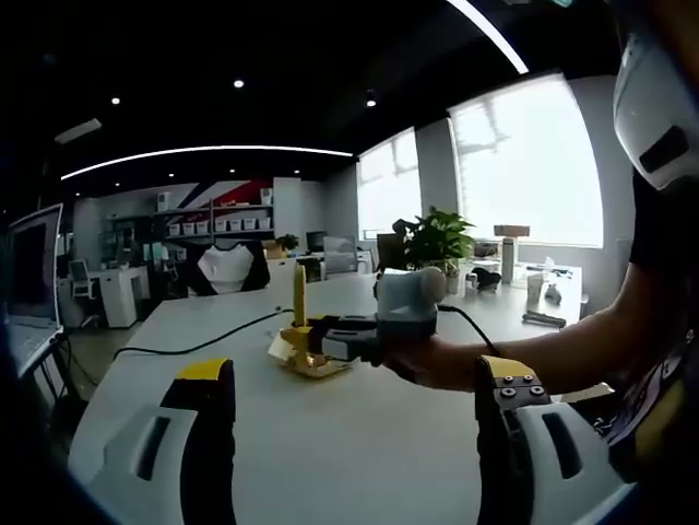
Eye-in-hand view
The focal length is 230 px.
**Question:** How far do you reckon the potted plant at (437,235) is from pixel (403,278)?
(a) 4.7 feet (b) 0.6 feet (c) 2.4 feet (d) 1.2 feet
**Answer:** c

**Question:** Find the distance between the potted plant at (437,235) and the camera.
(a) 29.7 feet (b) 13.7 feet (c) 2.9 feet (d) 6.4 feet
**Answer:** c

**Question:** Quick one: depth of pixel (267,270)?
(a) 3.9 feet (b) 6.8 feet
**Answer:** a

